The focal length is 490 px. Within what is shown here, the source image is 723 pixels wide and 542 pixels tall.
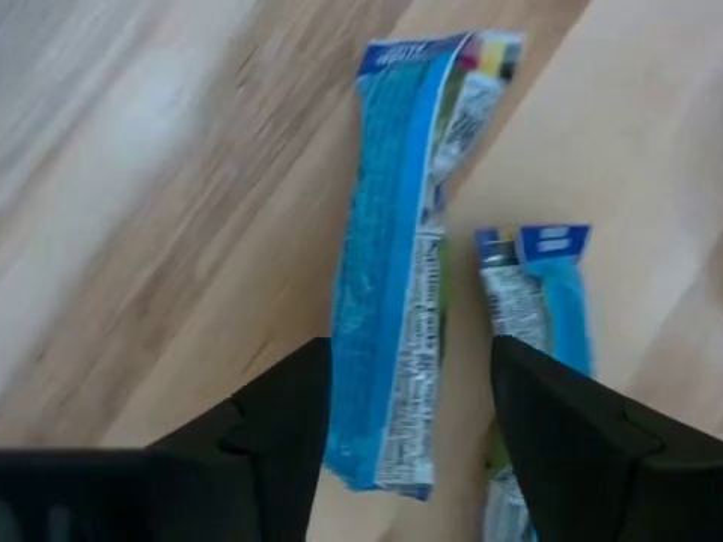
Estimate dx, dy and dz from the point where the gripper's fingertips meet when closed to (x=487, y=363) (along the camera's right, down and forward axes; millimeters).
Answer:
(28, 9, 46)

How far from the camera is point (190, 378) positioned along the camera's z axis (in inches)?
5.40

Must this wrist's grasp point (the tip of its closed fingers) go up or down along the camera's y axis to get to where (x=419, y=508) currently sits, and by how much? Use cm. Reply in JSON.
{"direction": "down", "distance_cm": 5.6}

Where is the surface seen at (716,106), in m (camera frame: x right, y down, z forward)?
(0.120, -0.056, 0.162)

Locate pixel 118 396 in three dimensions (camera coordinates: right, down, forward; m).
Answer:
(-0.067, 0.034, 0.134)

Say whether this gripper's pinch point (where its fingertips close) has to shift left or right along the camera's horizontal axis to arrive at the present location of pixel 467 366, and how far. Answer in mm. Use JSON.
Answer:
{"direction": "right", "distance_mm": 21}

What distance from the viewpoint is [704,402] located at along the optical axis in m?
0.17

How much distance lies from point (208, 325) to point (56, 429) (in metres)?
0.05

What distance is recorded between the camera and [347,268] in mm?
117

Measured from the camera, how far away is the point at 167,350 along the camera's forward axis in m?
0.14

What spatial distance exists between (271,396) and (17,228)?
94mm

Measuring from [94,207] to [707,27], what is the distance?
198 millimetres

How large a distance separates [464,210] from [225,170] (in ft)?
0.23

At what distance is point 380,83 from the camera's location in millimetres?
123

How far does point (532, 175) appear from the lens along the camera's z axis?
0.15 metres

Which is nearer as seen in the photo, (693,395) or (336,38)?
(336,38)

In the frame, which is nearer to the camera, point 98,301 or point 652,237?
point 98,301

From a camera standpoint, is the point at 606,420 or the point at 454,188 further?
the point at 454,188

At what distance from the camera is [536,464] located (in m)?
0.08

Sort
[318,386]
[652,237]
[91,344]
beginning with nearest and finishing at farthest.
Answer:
[318,386], [91,344], [652,237]

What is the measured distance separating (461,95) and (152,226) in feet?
0.28

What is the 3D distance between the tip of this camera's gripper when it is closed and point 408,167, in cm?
4.4

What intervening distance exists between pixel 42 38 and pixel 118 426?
102 millimetres

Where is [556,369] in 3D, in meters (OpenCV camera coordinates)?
(0.035, 0.017, 0.085)

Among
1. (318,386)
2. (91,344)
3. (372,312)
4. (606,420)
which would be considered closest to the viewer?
(606,420)

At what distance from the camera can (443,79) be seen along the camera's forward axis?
112 mm

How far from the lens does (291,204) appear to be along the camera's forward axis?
138 mm
